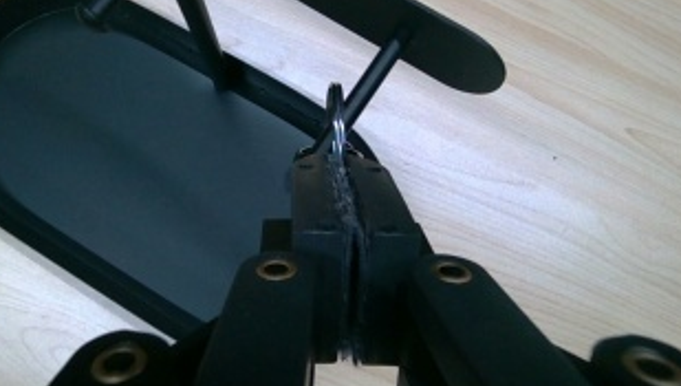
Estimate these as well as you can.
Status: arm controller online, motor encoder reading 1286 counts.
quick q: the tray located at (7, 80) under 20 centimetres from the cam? no
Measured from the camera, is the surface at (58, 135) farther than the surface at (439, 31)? yes
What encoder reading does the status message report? 1286 counts
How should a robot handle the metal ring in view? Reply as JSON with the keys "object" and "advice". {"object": "metal ring", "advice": "Keep a steady, gentle grip and move slowly so that it does not slip out or catch on the posts nearby."}
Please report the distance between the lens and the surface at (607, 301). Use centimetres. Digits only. 31
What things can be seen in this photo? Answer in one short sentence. A black tray-like object with rounded ends and thin posts, a metal ring, a black gripper and a pale wood-grain surface.
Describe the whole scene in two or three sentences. A black gripper reaches in from the bottom of the view, with its jaws close together and a shiny metal ring at their tips. Beyond it is a dark, shallow object with a raised rim and thin posts, resting on a pale surface with a wood grain.
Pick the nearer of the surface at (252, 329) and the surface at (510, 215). surface at (252, 329)
